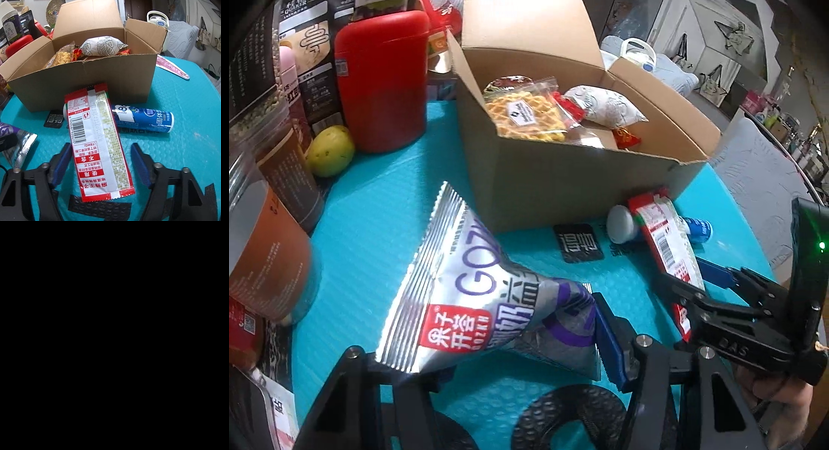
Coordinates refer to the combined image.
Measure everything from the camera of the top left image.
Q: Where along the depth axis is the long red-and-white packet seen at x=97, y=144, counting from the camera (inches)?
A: 4.1 inches from the camera.
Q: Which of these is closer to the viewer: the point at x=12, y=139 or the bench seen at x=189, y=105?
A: The point at x=12, y=139 is closest.
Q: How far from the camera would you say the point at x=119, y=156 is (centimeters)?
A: Somewhere near 9.9 centimeters.
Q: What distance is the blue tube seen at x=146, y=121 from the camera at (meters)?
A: Its depth is about 0.120 meters.
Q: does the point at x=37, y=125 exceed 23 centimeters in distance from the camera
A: No.
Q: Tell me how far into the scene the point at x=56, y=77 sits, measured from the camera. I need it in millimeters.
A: I'd say 113 millimeters.
